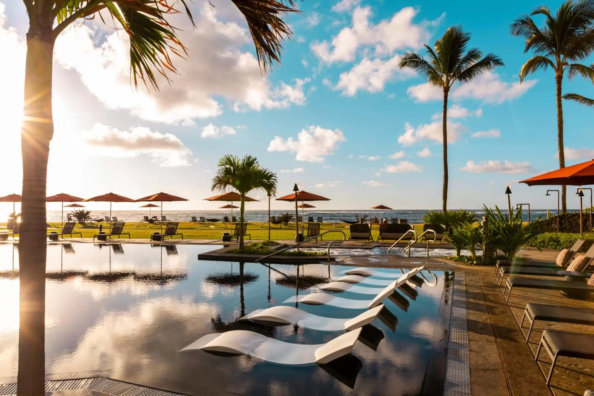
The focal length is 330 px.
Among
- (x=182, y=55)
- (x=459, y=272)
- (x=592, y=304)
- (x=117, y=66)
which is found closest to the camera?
(x=182, y=55)

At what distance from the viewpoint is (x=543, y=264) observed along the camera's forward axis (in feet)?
25.1

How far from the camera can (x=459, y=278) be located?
7836 mm

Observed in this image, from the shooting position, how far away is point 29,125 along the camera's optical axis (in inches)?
82.3

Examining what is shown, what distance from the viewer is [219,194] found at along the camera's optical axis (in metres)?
20.1

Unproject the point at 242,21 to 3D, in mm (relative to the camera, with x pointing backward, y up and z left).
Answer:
(-2721, 1451, 447)

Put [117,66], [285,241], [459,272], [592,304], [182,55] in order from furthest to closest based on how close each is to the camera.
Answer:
[285,241]
[459,272]
[592,304]
[117,66]
[182,55]

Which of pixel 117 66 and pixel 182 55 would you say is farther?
pixel 117 66

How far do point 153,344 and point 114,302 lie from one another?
2779 mm

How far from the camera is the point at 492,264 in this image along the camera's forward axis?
962 cm

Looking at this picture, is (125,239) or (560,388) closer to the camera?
(560,388)

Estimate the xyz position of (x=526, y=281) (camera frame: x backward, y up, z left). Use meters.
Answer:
(-5.69, -1.44, -3.94)

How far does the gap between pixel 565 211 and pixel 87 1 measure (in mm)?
22888

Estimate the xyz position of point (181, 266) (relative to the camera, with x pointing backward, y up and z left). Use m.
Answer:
(-10.36, -2.16, 3.62)

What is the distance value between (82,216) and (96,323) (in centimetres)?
3207

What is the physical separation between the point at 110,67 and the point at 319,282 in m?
6.06

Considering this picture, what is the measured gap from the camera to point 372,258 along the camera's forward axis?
10711 millimetres

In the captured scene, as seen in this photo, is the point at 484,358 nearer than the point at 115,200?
Yes

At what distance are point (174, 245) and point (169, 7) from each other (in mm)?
14579

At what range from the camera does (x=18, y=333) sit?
5.07 metres

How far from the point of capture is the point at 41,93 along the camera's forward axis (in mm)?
2135

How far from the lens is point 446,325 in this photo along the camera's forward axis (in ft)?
16.0

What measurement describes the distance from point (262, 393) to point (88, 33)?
3.79 metres
